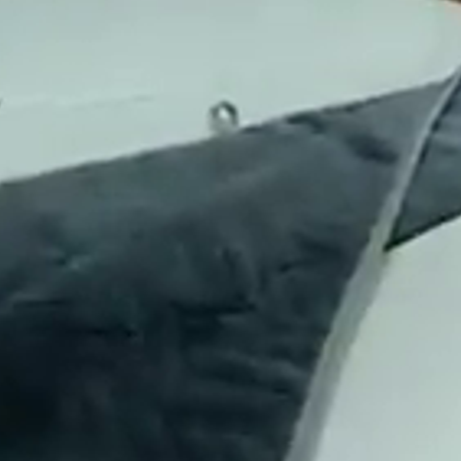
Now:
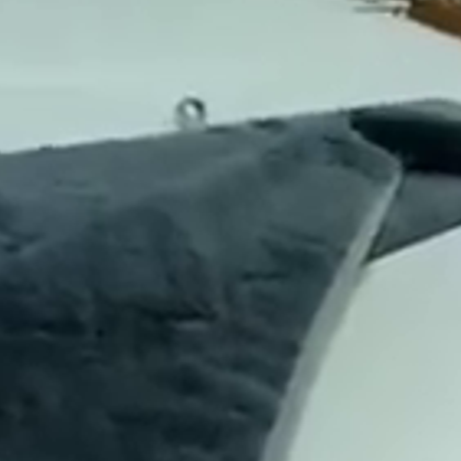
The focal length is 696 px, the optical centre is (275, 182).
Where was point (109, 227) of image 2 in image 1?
[151, 234]
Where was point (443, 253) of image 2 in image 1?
out of view
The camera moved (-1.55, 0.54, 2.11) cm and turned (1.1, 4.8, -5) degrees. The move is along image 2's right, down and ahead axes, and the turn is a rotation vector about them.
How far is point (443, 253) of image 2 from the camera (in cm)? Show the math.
Same point in image 1: out of view, so can't triangulate
Depth ≈ 39.3 cm
